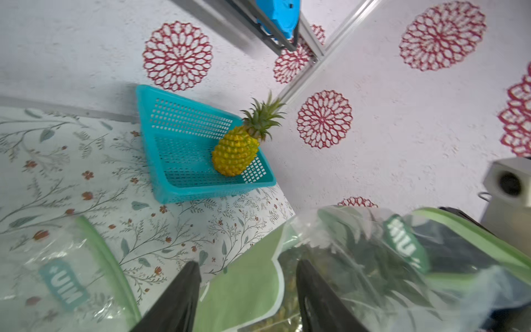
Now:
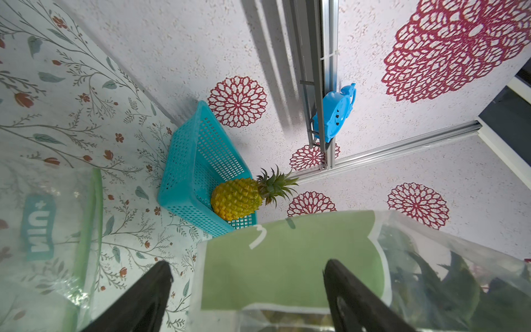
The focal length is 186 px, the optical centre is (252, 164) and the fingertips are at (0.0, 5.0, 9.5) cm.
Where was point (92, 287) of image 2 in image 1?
[136, 297]
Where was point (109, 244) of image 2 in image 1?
[133, 259]
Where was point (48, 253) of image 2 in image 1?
[84, 296]
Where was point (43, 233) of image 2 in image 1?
[71, 286]
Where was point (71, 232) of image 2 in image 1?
[94, 271]
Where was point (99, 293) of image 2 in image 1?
[146, 294]
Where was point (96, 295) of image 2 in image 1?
[144, 297]
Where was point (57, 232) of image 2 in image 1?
[82, 277]
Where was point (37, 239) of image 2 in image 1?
[69, 292]
